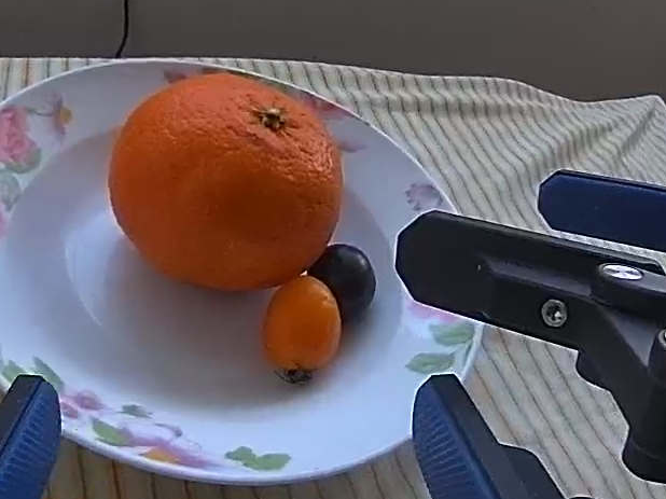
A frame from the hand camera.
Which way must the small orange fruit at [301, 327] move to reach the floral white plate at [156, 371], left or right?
left
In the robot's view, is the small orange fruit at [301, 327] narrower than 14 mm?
no
